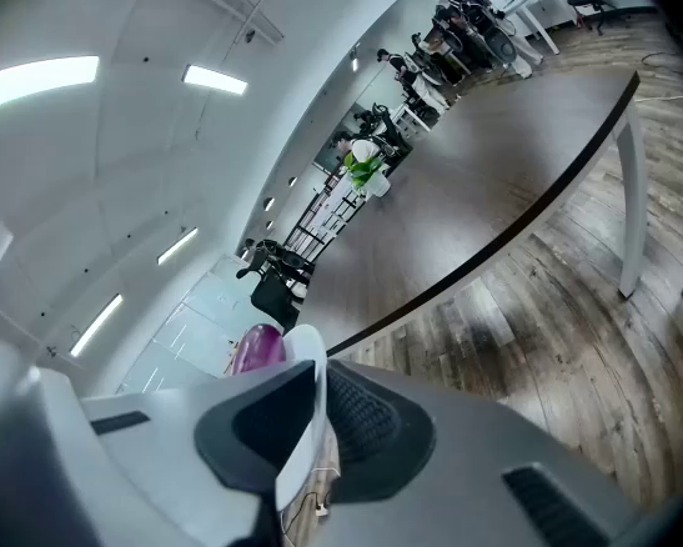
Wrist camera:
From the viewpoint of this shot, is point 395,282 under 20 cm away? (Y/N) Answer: N.
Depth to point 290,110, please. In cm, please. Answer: 292.6 cm.
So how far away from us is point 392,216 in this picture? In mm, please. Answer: 603 mm.
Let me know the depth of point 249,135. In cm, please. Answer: 323.0 cm.
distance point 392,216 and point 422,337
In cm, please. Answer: 86.2 cm.
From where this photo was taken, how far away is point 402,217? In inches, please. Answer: 20.9 in.
